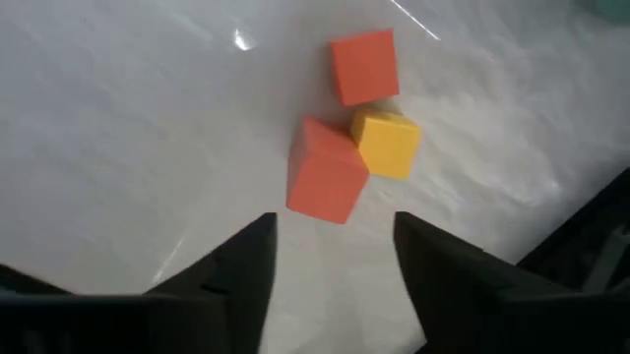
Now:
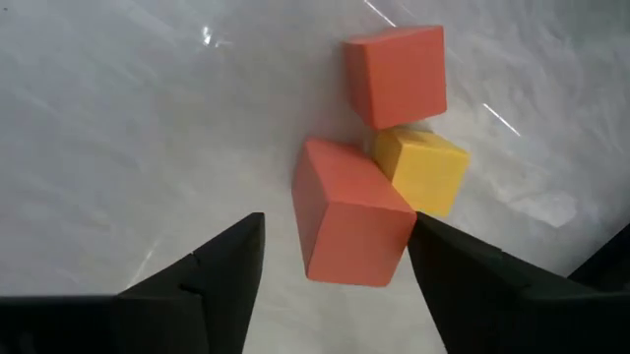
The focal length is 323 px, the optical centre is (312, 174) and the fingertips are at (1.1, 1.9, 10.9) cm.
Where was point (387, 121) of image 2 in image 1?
[352, 101]
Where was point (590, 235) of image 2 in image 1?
[551, 212]
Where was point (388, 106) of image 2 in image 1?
[353, 90]
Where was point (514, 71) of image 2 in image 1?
[466, 63]
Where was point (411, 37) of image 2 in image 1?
[370, 38]
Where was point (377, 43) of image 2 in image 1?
[345, 42]
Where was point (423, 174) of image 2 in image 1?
[382, 143]
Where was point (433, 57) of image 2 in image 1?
[387, 51]
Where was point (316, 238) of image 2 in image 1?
[296, 182]
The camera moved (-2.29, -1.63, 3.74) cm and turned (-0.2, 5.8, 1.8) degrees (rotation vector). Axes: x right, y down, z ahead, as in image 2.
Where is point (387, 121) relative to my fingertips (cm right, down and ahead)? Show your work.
In image 1: (352, 101)
Lens distortion: small
With the camera's turn undone = (352, 101) rotated by (0.2, -5.8, -1.8) degrees = (317, 100)
Disparity in x = 317 - 387 = -70 px
Pixels from centre = 317 - 312 = 5 px
Depth = (focal length · move right - pixels from centre · move ahead) / disparity = (323 · (-2.29) - 5 · 3.74) / (-70) = (-739.67 - 18.7) / (-70) = -758.37 / (-70) = 10.8 cm
Right of the camera = (x - centre x) · depth / focal length = (387 - 312) · 10.8 / 323 = 2.5 cm
Down from the camera = (y - centre y) · depth / focal length = (121 - 174) · 10.8 / 323 = -1.8 cm
Offset = (right, down, depth) - fingertips = (2.5, -1.8, 10.8) - (1.1, 1.9, 10.9) = (1.4, -3.7, -0.1) cm
Between the fingers? no
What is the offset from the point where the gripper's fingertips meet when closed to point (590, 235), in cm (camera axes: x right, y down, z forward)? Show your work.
In image 1: (551, 212)
Lens distortion: small
With the camera's turn undone = (551, 212) rotated by (0.2, -5.8, -1.8) degrees = (505, 202)
Disparity in x = 505 - 590 = -85 px
Pixels from centre = 505 - 312 = 193 px
Depth = (focal length · move right - pixels from centre · move ahead) / disparity = (323 · (-2.29) - 193 · 3.74) / (-85) = (-739.67 - 721.82) / (-85) = -1461.49 / (-85) = 17.2 cm
Right of the camera ≈ 15.0 cm
Down from the camera ≈ 3.3 cm
Offset = (right, down, depth) - fingertips = (15.0, 3.3, 17.2) - (1.1, 1.9, 10.9) = (13.9, 1.4, 6.3) cm
Between the fingers? no
